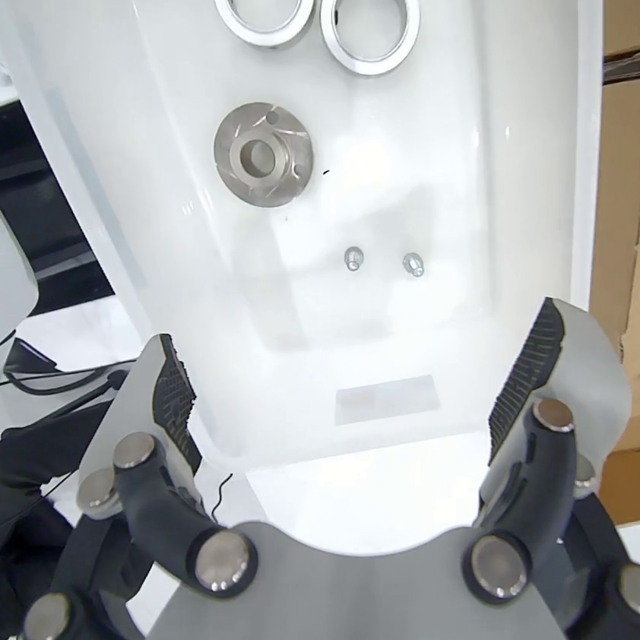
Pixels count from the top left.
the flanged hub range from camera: 19.5cm
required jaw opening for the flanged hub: 5.3cm
